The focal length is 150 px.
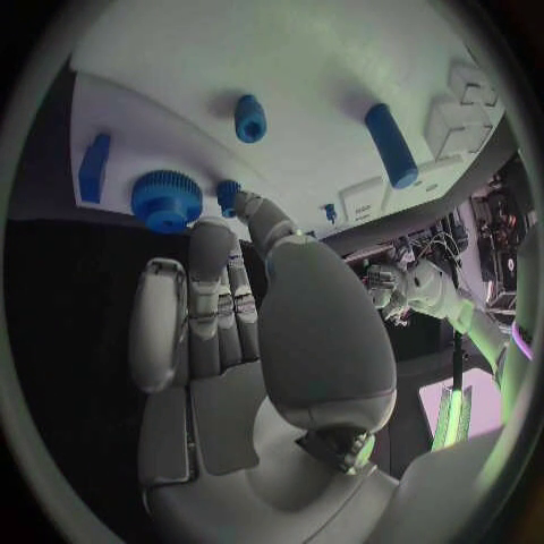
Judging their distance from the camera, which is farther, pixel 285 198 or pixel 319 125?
pixel 285 198

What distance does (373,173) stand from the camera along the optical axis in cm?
12.6

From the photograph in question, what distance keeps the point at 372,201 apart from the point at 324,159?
12.1 centimetres

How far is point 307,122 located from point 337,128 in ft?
0.064

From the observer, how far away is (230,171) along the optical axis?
0.348ft

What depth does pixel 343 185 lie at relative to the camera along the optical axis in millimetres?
145

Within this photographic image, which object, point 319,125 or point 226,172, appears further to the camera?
point 226,172

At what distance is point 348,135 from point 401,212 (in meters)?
0.283

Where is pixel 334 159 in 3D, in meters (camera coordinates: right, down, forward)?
(0.053, -0.072, 0.102)

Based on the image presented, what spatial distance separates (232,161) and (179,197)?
0.045 metres

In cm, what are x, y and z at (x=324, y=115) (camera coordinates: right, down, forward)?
(3.0, -6.7, 6.2)

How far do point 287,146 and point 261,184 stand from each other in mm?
47

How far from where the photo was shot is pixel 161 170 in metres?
0.083

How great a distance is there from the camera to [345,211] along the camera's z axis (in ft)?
0.657

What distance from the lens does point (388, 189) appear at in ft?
0.498

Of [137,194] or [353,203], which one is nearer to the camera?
[137,194]

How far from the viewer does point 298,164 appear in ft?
0.343

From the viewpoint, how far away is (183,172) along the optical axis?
0.304ft

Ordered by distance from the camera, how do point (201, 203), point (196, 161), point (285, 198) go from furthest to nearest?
point (285, 198) > point (201, 203) > point (196, 161)

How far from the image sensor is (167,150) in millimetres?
71

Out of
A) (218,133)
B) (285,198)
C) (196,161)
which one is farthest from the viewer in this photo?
(285,198)

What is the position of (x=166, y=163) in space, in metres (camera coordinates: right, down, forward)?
(-0.069, -0.059, 0.080)

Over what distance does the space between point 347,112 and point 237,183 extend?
91mm
